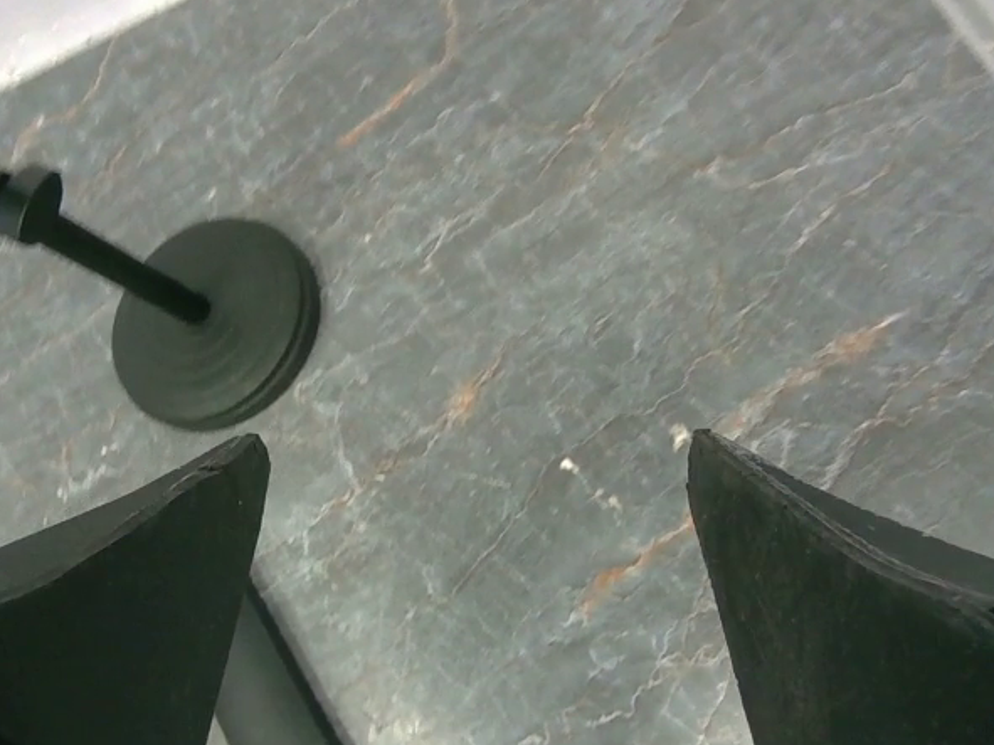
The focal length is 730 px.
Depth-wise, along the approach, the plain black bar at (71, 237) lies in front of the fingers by 0.136 m.
